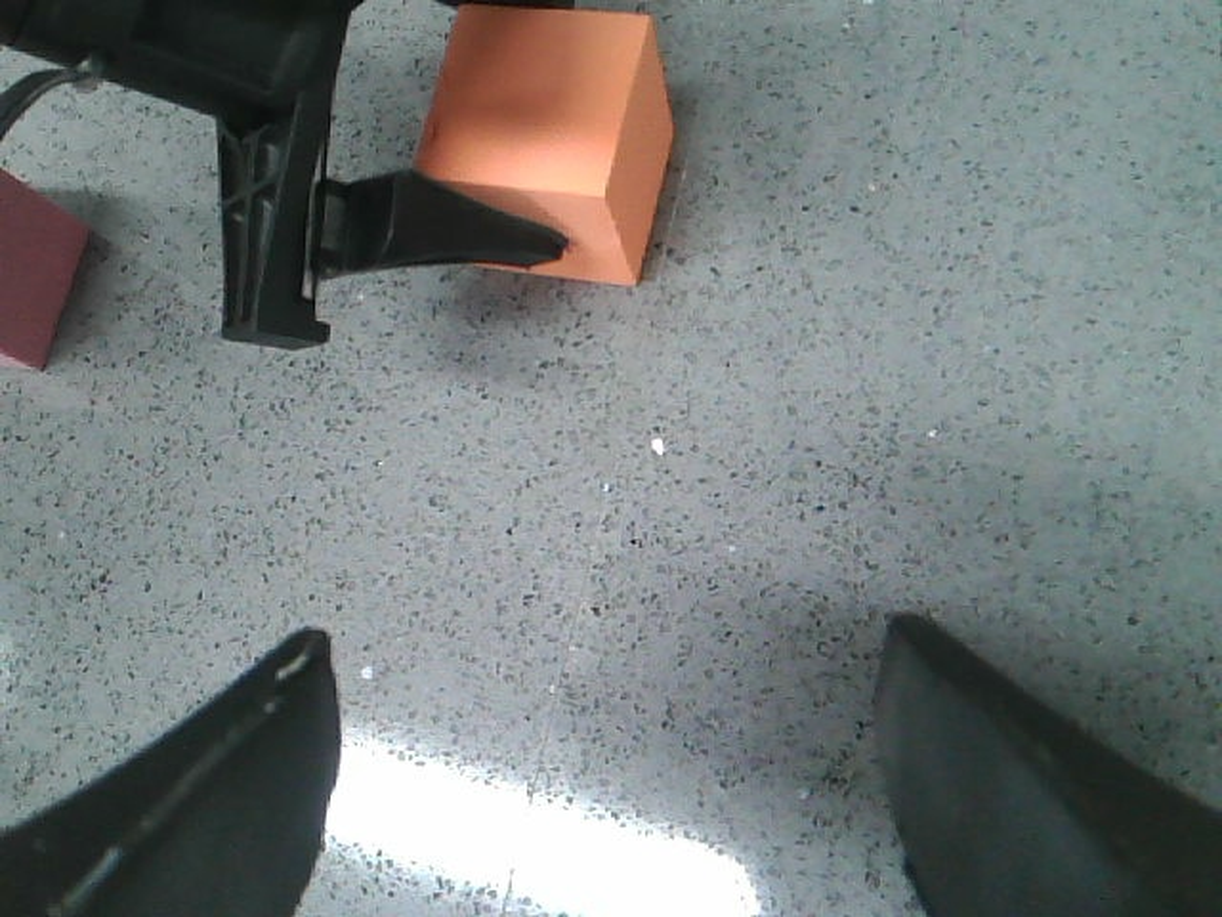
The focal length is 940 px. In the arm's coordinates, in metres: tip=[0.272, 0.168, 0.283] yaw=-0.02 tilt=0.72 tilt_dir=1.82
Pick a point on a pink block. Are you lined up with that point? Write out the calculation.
Pink block: pixel (44, 237)
Where the gripper would land if it went straight down: (760, 730)
Gap right in the picture: about -0.242 m
Gap up in the picture: about 0.174 m
Picture right, in the arm's axes = (cos(yaw), sin(yaw)) = (cos(-0.02), sin(-0.02)) = (1.000, -0.020)
Picture up, in the arm's axes = (-sin(yaw), cos(yaw)) = (0.020, 1.000)
Move = gap right * picture right + gap up * picture up = -0.242 * (1.000, -0.020) + 0.174 * (0.020, 1.000) = (-0.239, 0.179) m
Target = tip + move = (0.272, 0.168) + (-0.239, 0.179) = (0.033, 0.347) m
Distance to move = sqrt((-0.239)^2 + 0.179^2) = 0.299 m
Lined up (within 0.02 m)? 0.299 >= 0.02, so no
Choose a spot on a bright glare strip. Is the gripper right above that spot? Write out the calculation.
Bright glare strip: pixel (434, 820)
Where the gripper would land if it went straight down: (760, 730)
Gap right in the picture: about -0.098 m
Gap up in the picture: about -0.024 m
Picture right, in the arm's axes = (cos(yaw), sin(yaw)) = (cos(-0.02), sin(-0.02)) = (1.000, -0.020)
Picture up, in the arm's axes = (-sin(yaw), cos(yaw)) = (0.020, 1.000)
Move = gap right * picture right + gap up * picture up = -0.098 * (1.000, -0.020) + (-0.024) * (0.020, 1.000) = (-0.098, -0.022) m
Target = tip + move = (0.272, 0.168) + (-0.098, -0.022) = (0.174, 0.146) m
Distance to move = sqrt((-0.098)^2 + (-0.022)^2) = 0.100 m
Lined up (within 0.02 m)? 0.100 >= 0.02, so no
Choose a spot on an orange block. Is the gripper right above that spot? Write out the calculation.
Orange block: pixel (548, 125)
Where the gripper would land if it went straight down: (760, 730)
Gap right in the picture: about -0.042 m
Gap up in the picture: about 0.164 m
Picture right, in the arm's axes = (cos(yaw), sin(yaw)) = (cos(-0.02), sin(-0.02)) = (1.000, -0.020)
Picture up, in the arm's axes = (-sin(yaw), cos(yaw)) = (0.020, 1.000)
Move = gap right * picture right + gap up * picture up = -0.042 * (1.000, -0.020) + 0.164 * (0.020, 1.000) = (-0.039, 0.165) m
Target = tip + move = (0.272, 0.168) + (-0.039, 0.165) = (0.233, 0.333) m
Distance to move = sqrt((-0.039)^2 + 0.165^2) = 0.170 m
Lined up (within 0.02 m)? 0.170 >= 0.02, so no
